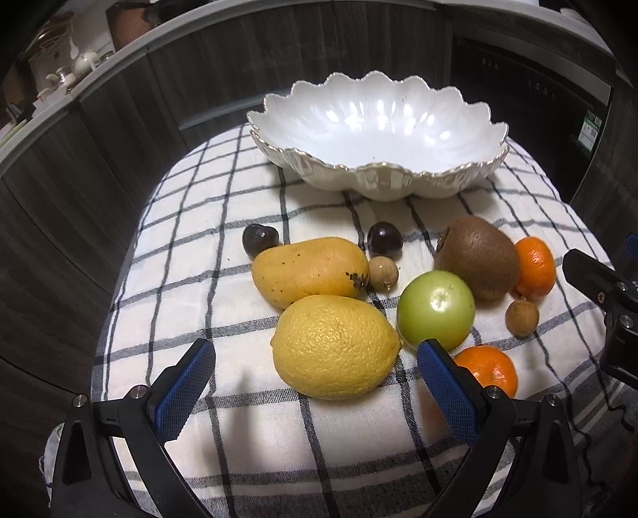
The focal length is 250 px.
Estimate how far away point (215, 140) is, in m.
0.355
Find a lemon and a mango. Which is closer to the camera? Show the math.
Lemon: pixel (335, 346), depth ≈ 9.8 cm
Mango: pixel (309, 271), depth ≈ 14.3 cm
Depths: 9.8 < 14.3
Answer: lemon
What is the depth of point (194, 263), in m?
0.201
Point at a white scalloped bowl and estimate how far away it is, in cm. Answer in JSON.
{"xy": [379, 132], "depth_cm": 28.4}
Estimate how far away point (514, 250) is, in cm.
12.4
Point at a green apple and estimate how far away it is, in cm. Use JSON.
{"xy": [435, 309], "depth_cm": 11.6}
